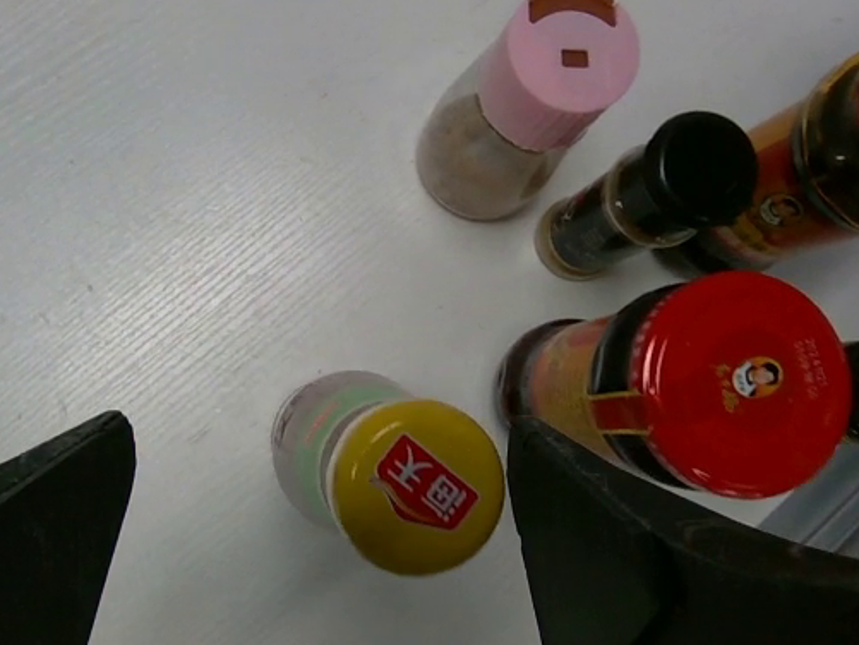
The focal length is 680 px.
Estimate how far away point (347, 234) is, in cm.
31.7
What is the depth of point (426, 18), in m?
0.330
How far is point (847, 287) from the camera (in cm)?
34.4
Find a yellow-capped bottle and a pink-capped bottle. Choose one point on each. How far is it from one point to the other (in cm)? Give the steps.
Yellow-capped bottle: pixel (391, 467), depth ~ 12.3 cm
Pink-capped bottle: pixel (563, 59), depth ~ 22.1 cm
Gap across the image ~ 13.4 cm
Depth gap = 22.1 - 12.3 = 9.8 cm
Total distance = sqrt(gap across the image**2 + depth gap**2) = sqrt(13.4**2 + 9.8**2) = 16.6 cm
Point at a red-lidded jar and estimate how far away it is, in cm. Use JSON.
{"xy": [710, 388], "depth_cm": 18.9}
